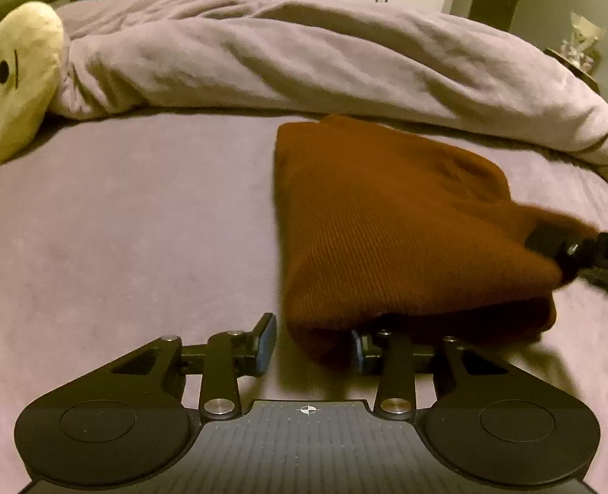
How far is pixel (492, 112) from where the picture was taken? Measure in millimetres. Its depth is about 334 millimetres.
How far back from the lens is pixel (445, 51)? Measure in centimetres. The camera is 31.4 centimetres from pixel (445, 51).
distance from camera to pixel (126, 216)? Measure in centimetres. I'd estimate 24.4 centimetres.
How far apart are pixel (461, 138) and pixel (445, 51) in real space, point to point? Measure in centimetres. My estimate is 13.0 centimetres.
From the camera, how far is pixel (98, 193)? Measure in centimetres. Pixel (98, 193) sits about 26.0 centimetres away.
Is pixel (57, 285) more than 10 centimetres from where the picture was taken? Yes.
